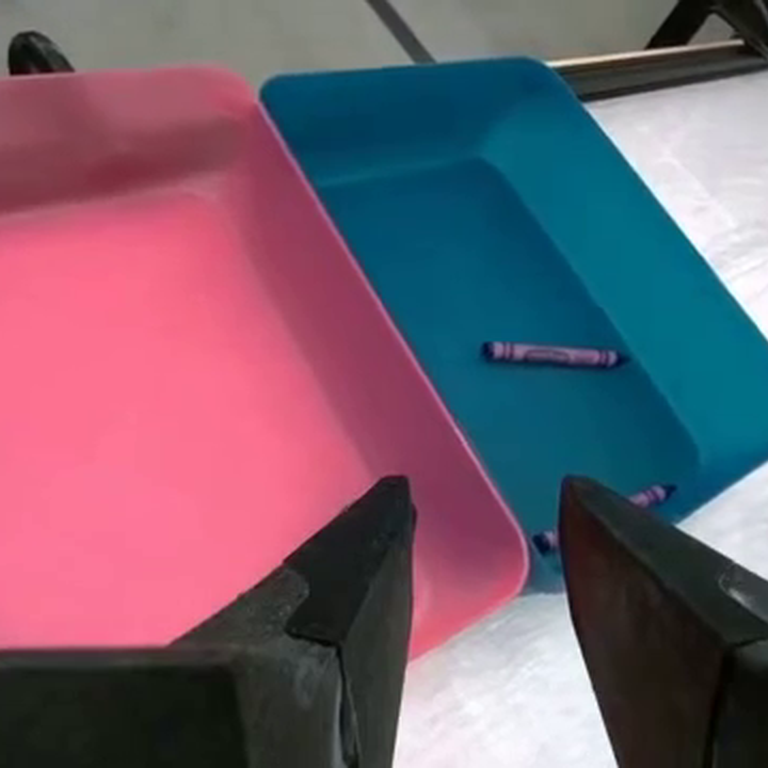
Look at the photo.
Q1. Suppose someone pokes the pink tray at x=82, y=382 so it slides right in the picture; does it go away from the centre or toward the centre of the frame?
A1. toward the centre

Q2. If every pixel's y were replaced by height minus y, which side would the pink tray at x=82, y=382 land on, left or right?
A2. left

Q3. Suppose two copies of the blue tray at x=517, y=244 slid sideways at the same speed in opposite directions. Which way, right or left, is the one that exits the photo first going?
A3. right

